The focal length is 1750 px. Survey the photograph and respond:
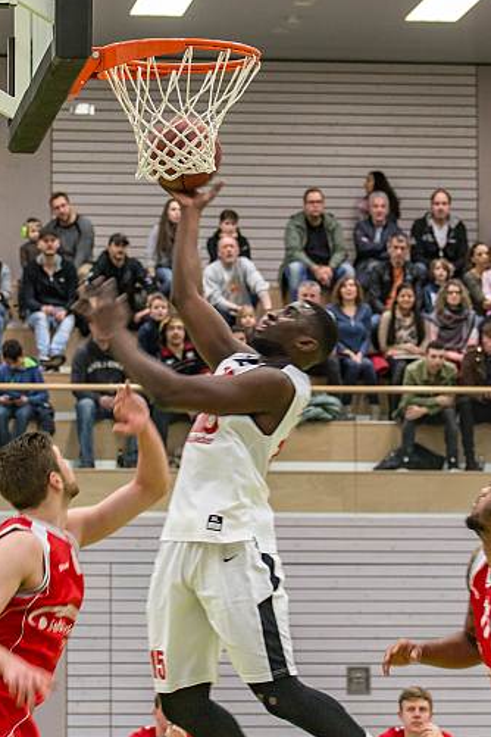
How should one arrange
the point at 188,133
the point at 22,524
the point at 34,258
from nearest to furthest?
the point at 22,524 < the point at 188,133 < the point at 34,258

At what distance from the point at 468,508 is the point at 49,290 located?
186 inches

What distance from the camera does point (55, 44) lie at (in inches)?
212

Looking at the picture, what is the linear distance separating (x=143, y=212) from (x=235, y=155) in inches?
51.3

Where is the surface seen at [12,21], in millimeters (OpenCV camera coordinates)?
(-892, -1328, 6681)

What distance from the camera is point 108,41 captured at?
1920cm

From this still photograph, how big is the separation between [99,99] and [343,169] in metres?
2.98

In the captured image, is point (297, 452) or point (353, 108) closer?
point (297, 452)

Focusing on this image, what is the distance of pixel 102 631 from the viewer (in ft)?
50.1

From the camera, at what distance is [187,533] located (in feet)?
22.1

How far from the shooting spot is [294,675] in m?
6.72

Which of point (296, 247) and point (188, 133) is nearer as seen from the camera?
point (188, 133)

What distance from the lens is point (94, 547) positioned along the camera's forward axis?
15.3 meters

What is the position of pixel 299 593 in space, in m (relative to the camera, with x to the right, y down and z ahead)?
(0.48, 2.00, 15.63)

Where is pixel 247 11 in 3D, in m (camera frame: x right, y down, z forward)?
(0.02, -3.77, 18.46)

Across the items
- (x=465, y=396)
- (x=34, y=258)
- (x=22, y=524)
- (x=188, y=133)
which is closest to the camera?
(x=22, y=524)

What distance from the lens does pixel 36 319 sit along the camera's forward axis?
1662 cm

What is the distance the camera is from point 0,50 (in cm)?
738

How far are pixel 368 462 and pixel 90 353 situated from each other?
99.3 inches

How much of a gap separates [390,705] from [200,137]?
30.6 ft

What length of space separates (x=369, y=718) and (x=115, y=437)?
3.49 m

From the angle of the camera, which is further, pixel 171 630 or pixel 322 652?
pixel 322 652

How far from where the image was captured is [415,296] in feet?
55.8
